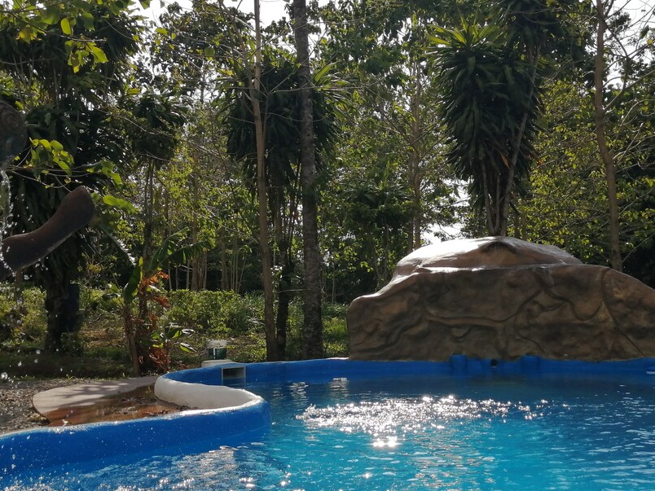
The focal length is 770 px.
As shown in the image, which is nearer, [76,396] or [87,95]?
[76,396]

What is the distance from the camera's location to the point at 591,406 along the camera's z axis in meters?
9.34

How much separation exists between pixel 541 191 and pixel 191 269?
16.4 metres

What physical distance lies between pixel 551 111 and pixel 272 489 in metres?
18.0

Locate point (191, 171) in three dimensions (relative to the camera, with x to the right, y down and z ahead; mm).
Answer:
(-3812, -2068, 21270)

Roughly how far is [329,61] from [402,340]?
8.30 m

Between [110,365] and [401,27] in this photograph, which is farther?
[401,27]

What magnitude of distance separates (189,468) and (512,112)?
13.9m

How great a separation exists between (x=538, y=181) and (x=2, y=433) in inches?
646

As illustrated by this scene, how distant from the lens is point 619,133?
55.4 ft

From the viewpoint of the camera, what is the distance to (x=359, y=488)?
5792 mm

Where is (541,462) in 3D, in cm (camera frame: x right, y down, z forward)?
(184, 187, 664)

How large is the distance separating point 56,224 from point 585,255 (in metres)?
17.7

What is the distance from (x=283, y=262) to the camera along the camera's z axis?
16602 mm

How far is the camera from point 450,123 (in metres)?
18.4

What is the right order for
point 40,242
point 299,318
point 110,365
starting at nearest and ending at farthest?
1. point 40,242
2. point 110,365
3. point 299,318

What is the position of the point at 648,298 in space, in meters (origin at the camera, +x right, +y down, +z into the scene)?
(5.16, 0.86, 12.49)

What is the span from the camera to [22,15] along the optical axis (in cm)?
616

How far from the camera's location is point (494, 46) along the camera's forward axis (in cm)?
1812

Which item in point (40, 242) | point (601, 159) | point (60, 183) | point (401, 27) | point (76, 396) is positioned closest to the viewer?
point (40, 242)

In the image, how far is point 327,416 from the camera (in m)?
9.02

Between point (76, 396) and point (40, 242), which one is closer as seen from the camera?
point (40, 242)

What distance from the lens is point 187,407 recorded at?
882cm
